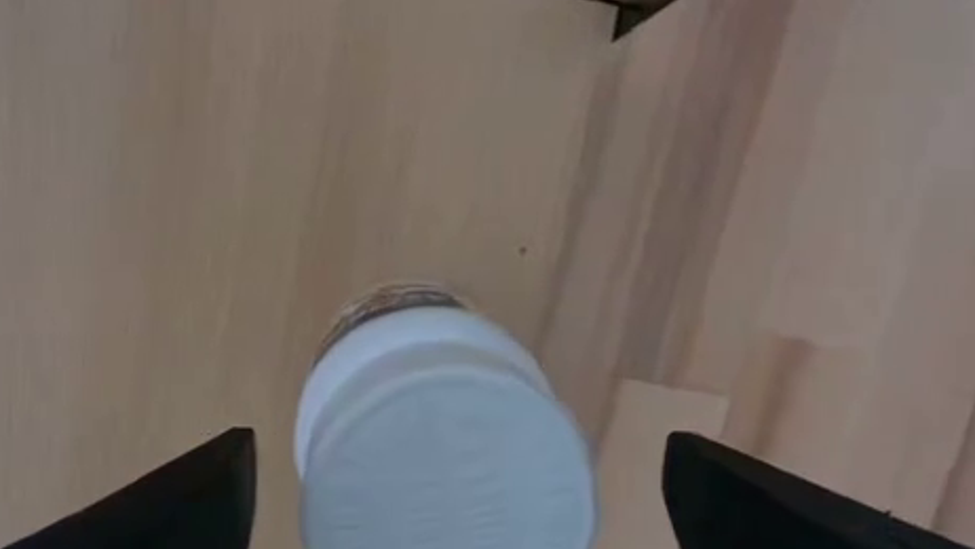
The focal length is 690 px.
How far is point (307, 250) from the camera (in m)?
0.182
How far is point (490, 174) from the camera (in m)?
0.181
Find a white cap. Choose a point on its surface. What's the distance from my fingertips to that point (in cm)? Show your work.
Where the fingertips would meet: pixel (475, 468), depth ~ 11.0 cm
White cap: pixel (442, 457), depth ~ 9.4 cm
Forward = object depth - fingertip depth = 9.4 - 11.0 = -1.6 cm
Right of the fingertips ~ -0.6 cm
Down from the fingertips ~ -0.4 cm
Total distance = sqrt(forward**2 + right**2 + down**2) = sqrt((-1.6)**2 + (-0.6)**2 + (-0.4)**2) = 1.8 cm
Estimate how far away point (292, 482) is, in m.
0.194
